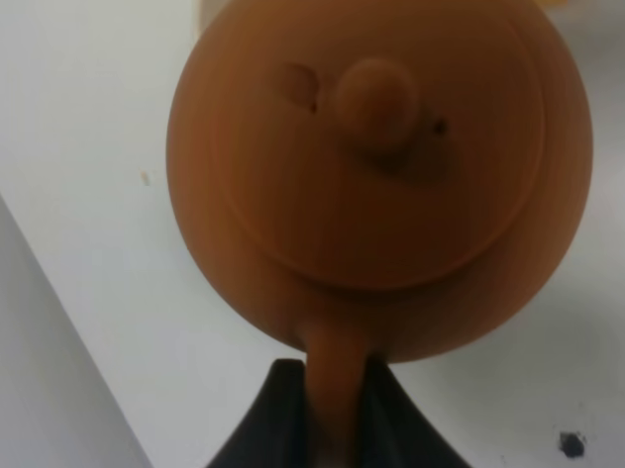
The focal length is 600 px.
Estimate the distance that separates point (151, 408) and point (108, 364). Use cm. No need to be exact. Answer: 4 cm
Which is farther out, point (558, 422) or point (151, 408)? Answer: point (151, 408)
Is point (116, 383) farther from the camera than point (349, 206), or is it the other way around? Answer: point (116, 383)
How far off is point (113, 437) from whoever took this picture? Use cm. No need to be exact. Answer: 45 cm
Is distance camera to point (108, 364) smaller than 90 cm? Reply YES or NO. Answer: YES
